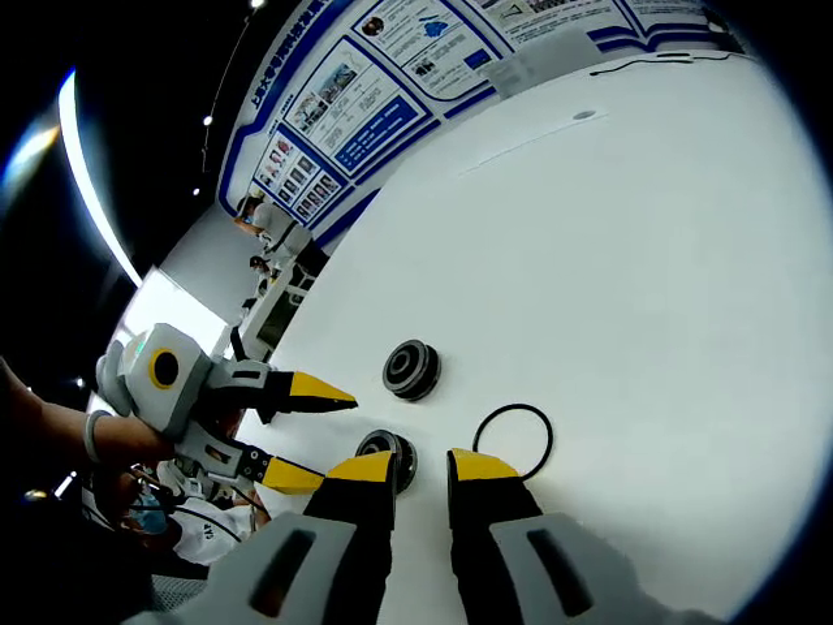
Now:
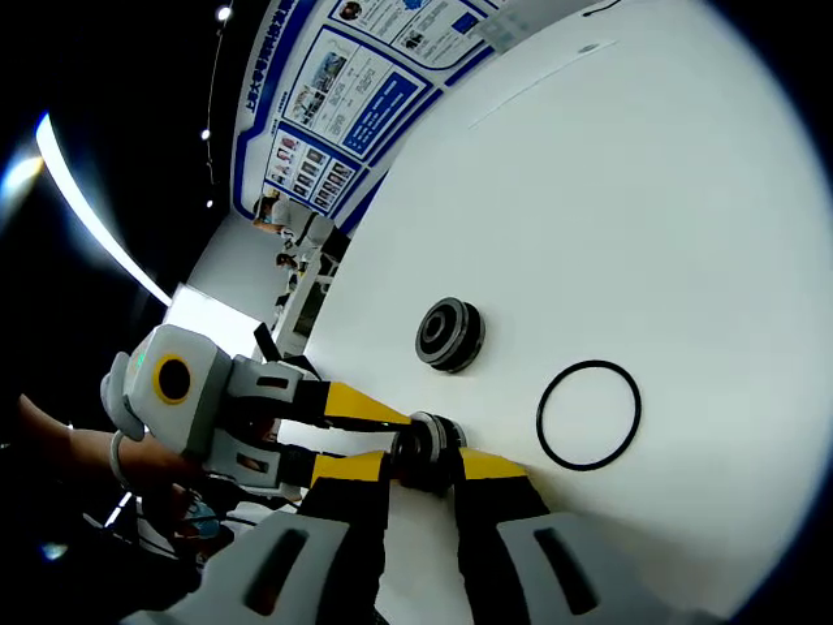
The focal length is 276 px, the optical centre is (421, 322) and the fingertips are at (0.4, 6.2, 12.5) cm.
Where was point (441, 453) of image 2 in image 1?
[397, 463]
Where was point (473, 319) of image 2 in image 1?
[432, 360]
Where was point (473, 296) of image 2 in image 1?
[435, 339]
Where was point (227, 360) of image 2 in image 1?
[207, 360]
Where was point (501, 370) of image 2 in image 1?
[450, 403]
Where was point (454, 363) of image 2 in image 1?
[413, 394]
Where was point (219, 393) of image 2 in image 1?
[199, 385]
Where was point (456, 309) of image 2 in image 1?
[419, 350]
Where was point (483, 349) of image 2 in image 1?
[438, 384]
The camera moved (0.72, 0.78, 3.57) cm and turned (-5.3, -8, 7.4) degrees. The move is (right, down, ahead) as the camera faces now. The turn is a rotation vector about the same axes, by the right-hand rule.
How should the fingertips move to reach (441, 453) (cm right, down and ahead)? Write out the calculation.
Match in image 1: (397, 463)
Lens distortion: too large to triangulate
Depth by eye ≈ 11.7 cm
Right of the camera ≈ 0.9 cm
Down from the camera ≈ 6.1 cm
From the fingertips = (right, down, depth) - fingertips = (0.9, 6.1, 11.7) - (0.4, 6.2, 12.5) = (0.5, -0.1, -0.8) cm
Is that point where the fingertips would close? yes
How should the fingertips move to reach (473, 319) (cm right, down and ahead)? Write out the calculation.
Match in image 1: (432, 360)
Lens distortion: too large to triangulate
Depth by eye ≈ 14.8 cm
Right of the camera = (x - centre x) × depth / focal length = (473 - 421) × 14.8 / 276 = 2.8 cm
Down from the camera = (y - centre y) × depth / focal length = (319 - 322) × 14.8 / 276 = -0.2 cm
From the fingertips = (right, down, depth) - fingertips = (2.8, -0.2, 14.8) - (0.4, 6.2, 12.5) = (2.4, -6.4, 2.3) cm
Is that point where the fingertips would close? no
